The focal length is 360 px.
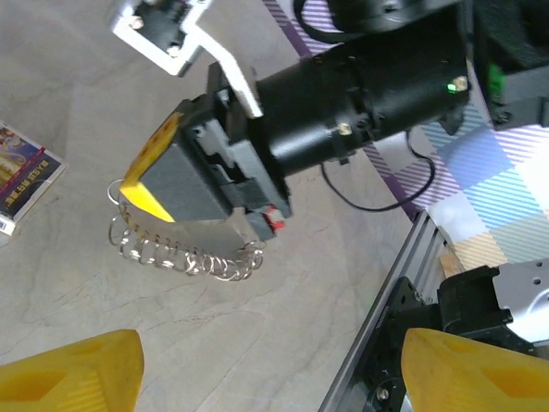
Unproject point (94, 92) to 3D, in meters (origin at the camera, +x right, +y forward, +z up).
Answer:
(-0.161, 0.322, 0.102)

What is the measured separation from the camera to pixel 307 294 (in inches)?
15.49

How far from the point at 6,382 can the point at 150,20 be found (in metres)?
0.138

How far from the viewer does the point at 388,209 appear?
0.605m

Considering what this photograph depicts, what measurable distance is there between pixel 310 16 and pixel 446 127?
0.564 m

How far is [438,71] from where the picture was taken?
0.173 metres

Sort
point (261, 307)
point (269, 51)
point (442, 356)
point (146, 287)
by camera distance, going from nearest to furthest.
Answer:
1. point (442, 356)
2. point (146, 287)
3. point (261, 307)
4. point (269, 51)

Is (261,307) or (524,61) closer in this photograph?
(524,61)

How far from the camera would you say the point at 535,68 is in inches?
5.71

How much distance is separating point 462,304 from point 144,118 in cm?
36.6

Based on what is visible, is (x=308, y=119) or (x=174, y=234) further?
(x=174, y=234)

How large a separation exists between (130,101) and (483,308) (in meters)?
0.394

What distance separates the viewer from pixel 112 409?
7.7 cm

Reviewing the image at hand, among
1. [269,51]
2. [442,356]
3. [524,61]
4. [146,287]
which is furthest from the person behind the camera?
[269,51]

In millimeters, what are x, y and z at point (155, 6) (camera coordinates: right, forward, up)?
(-48, 147, 81)

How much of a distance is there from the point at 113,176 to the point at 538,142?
617mm

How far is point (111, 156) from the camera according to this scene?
0.306 metres

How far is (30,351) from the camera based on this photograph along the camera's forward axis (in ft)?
0.701

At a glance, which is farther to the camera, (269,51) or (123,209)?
(269,51)

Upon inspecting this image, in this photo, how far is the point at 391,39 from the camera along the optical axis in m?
0.177

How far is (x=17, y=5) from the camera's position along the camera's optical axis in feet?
1.008

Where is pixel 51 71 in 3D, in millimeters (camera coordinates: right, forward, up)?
(-188, 302, 113)

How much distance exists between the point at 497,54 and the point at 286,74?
9.6cm
